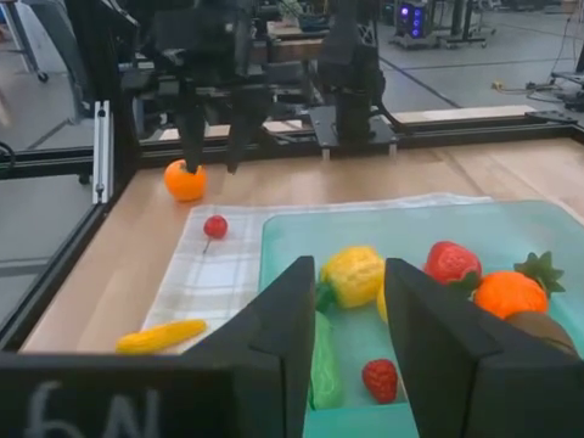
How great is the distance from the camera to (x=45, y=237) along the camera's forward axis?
2063 millimetres

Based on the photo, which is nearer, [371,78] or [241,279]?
[241,279]

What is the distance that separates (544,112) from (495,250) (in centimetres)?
48.0

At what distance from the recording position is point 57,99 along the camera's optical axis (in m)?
4.160

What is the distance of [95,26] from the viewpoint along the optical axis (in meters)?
0.522

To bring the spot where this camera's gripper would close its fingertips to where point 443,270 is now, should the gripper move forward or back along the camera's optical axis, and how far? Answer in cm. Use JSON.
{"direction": "forward", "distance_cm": 19.2}

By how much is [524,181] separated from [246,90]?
0.389m

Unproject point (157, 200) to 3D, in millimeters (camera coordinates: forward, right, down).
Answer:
(535, -179, -25)

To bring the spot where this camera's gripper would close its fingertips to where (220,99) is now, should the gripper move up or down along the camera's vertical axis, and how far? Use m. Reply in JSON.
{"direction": "up", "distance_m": 0.134}

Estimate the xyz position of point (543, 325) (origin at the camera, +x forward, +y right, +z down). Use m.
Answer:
(0.240, 0.159, 0.067)

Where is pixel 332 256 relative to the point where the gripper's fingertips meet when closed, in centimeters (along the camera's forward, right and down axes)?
(22.9, 2.0, 1.4)

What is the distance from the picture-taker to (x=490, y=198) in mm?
480

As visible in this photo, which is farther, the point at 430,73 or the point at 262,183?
the point at 430,73

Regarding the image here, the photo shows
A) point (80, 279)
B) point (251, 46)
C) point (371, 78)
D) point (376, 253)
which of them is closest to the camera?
point (376, 253)

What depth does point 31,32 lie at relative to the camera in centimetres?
480.6

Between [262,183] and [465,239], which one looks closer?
[465,239]

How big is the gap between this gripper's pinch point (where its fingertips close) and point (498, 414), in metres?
0.061

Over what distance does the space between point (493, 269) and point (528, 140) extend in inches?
15.51

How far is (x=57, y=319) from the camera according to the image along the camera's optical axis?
35.4 centimetres

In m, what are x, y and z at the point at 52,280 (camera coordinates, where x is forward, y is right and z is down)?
(0.397, -0.236, 0.061)

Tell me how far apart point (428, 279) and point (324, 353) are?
195 millimetres

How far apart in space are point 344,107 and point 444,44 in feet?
18.984

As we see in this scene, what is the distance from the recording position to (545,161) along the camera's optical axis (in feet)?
1.850

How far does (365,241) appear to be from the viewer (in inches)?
13.86

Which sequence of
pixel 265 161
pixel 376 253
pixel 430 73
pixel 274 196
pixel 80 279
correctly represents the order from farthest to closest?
1. pixel 430 73
2. pixel 265 161
3. pixel 274 196
4. pixel 80 279
5. pixel 376 253

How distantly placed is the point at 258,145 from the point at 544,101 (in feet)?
12.480

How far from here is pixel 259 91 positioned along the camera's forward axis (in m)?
0.375
